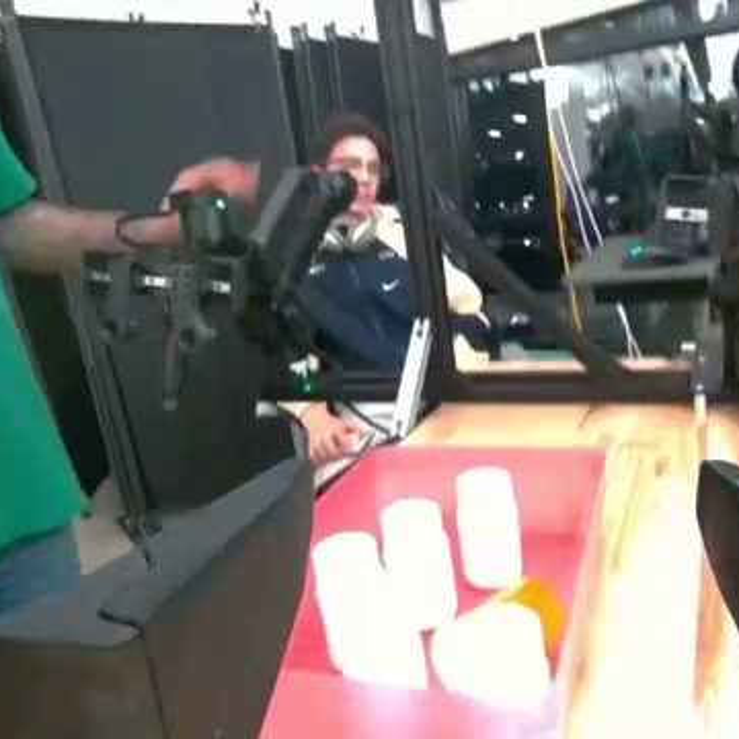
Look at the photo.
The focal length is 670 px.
Q: fingertip offset to the basket at (555, 483) in gripper frame? [mm]
Answer:
64 millimeters to the right, 197 millimeters down and 338 millimeters forward to reach the basket at (555, 483).
